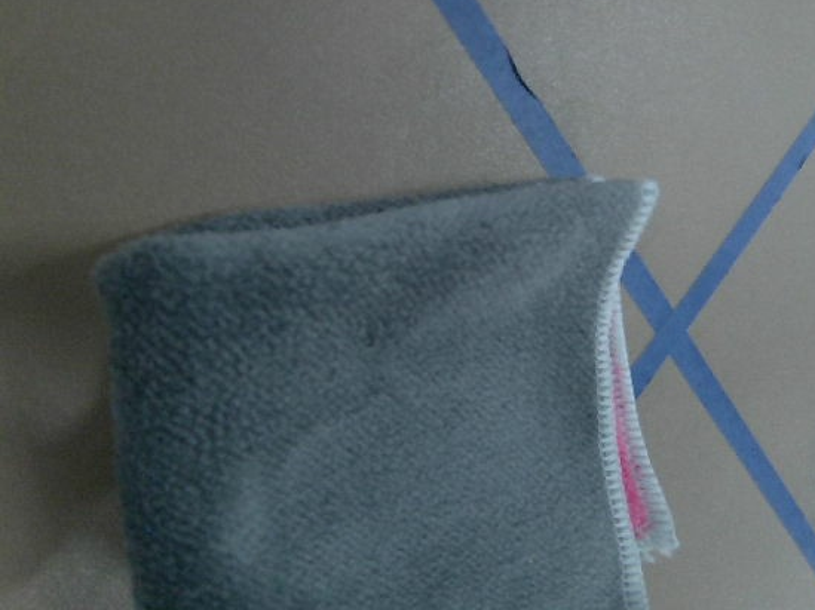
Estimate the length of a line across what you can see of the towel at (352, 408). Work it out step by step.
Physical size ≈ 12.8 cm
Edges: (114, 422), (632, 392)
Size in pixels = √((632 - 114)² + (422 - 392)²) = 519 px
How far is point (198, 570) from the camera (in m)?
0.13
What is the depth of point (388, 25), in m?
0.15
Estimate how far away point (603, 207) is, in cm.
17.6
